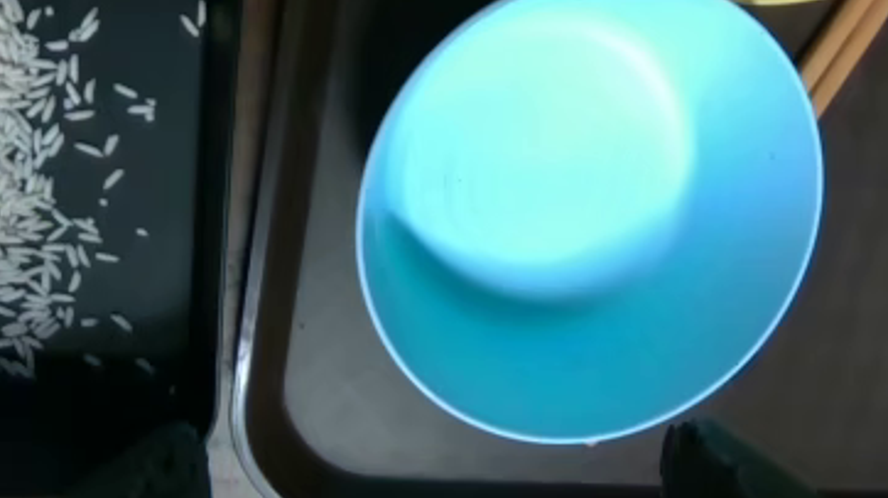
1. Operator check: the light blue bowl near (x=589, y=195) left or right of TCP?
right
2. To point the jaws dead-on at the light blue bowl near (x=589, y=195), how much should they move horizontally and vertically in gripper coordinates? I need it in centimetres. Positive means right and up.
4.8, -3.7
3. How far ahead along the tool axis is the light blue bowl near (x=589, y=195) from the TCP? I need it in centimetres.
14.3
